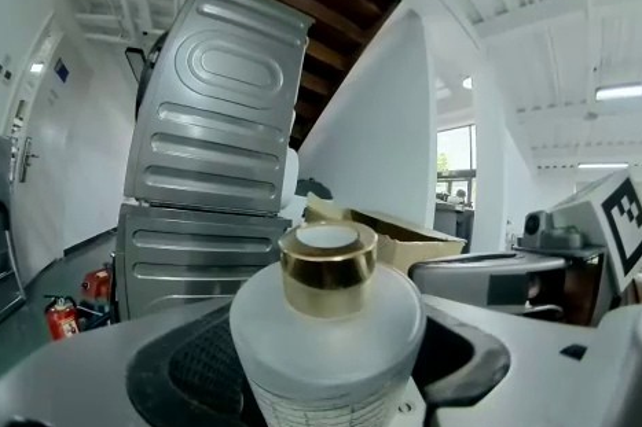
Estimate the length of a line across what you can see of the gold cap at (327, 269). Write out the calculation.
Physical size ≈ 3.2 cm
Endpoints: (282, 269), (373, 269)
Apparent size = 373 − 282 = 91 px
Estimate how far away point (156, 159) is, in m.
0.47
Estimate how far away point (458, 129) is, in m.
5.89
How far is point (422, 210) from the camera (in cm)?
106.6
